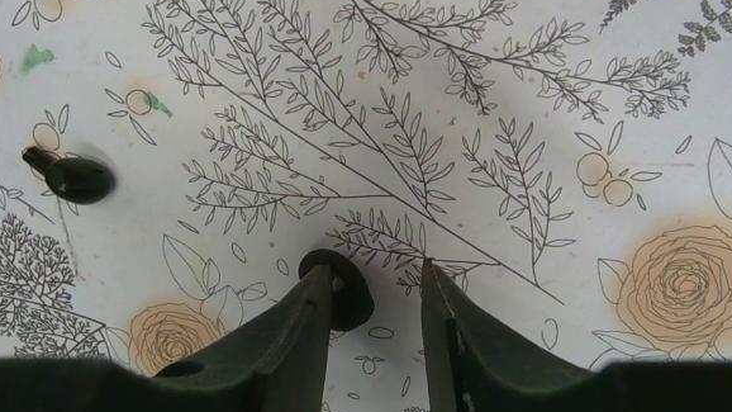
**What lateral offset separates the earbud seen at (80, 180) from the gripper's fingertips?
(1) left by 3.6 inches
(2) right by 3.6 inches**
(1)

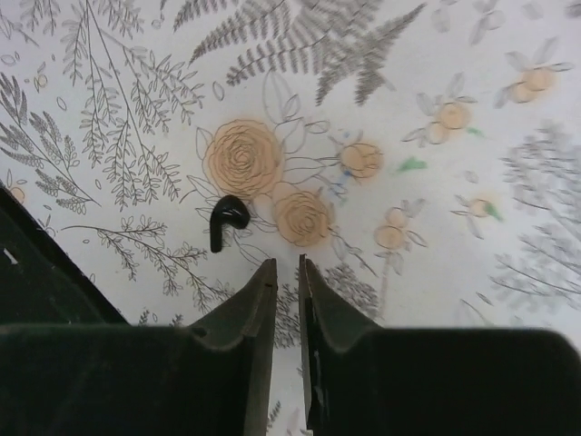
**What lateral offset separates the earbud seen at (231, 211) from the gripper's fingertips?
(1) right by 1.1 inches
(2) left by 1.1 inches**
(2)

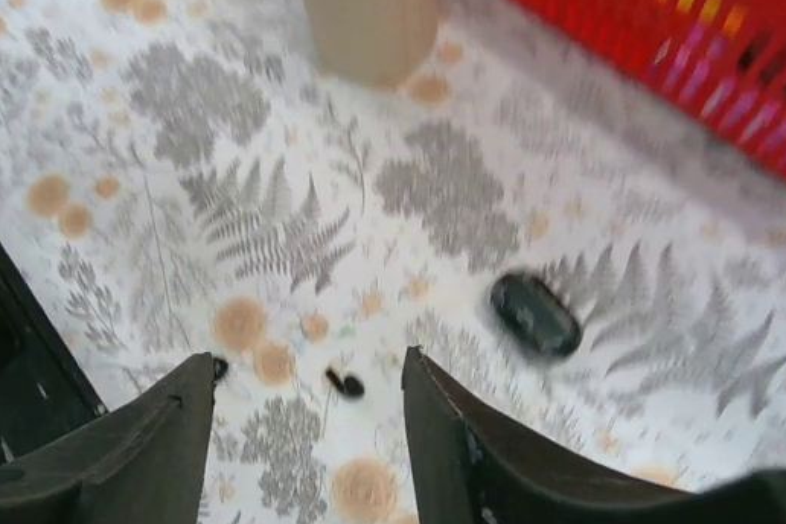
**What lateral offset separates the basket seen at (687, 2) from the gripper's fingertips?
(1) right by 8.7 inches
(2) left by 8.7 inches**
(1)

